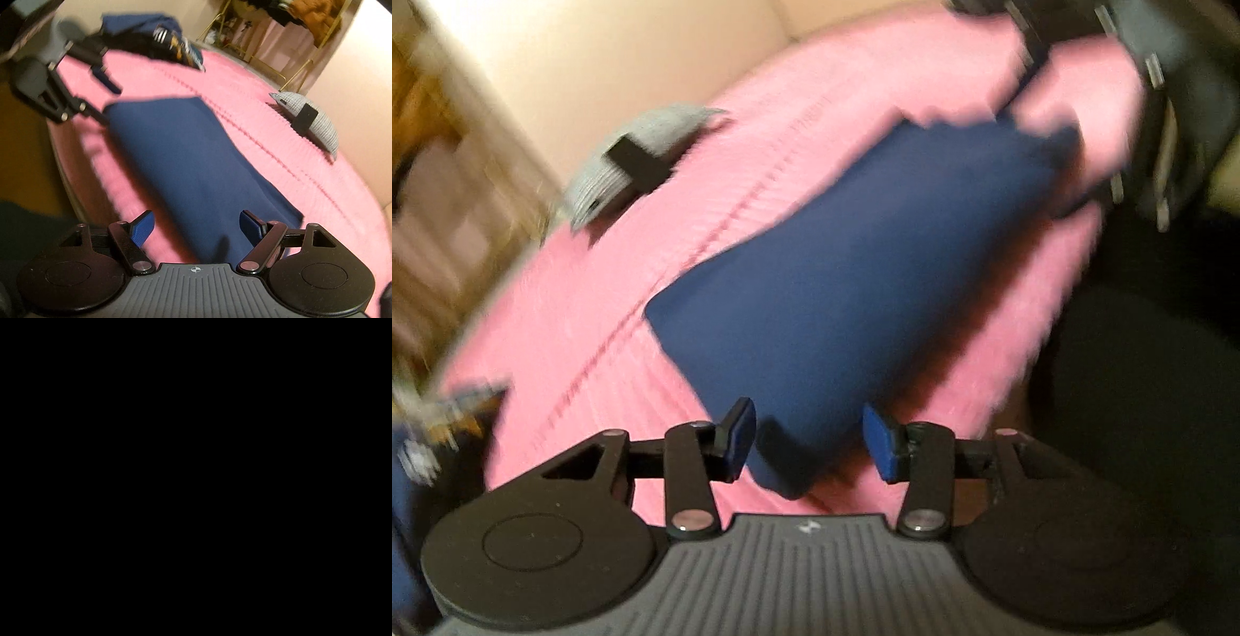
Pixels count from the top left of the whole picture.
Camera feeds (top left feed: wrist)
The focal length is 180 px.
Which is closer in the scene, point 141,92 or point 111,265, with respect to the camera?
point 111,265

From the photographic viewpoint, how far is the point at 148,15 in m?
0.501

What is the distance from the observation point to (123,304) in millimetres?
39

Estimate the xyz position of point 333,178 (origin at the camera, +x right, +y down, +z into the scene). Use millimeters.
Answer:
(532, 28, 544)

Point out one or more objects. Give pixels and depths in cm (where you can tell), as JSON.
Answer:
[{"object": "smooth navy garment", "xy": [191, 156]}, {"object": "fuzzy ribbed pink blanket", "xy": [257, 103], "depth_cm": 69.0}]

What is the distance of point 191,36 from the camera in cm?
188.3

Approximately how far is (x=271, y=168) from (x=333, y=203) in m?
0.266

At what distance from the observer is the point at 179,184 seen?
18.9cm

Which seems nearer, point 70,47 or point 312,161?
point 70,47

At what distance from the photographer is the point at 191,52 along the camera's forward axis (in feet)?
2.286

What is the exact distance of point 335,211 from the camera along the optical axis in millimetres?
385

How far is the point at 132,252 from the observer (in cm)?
6.5

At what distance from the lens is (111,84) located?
238 mm

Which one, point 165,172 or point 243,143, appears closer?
point 165,172

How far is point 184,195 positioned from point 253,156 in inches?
9.13

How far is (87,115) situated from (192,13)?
230.9cm

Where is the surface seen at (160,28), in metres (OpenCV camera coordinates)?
(-0.117, -0.535, 0.535)

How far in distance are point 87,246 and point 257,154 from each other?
370 mm
